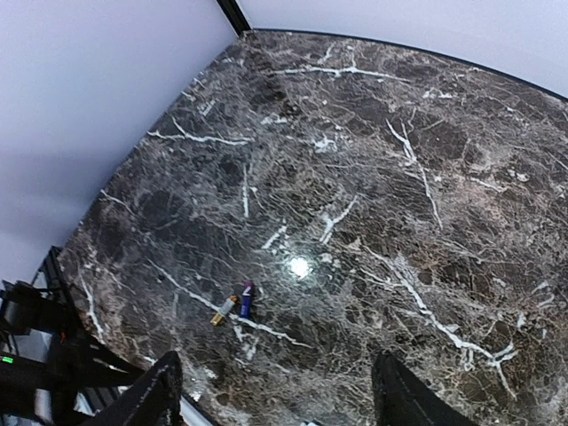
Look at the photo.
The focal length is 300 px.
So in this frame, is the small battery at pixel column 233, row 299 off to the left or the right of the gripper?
left
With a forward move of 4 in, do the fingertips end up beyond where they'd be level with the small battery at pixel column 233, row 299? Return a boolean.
false
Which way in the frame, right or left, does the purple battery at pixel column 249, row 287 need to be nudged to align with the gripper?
right
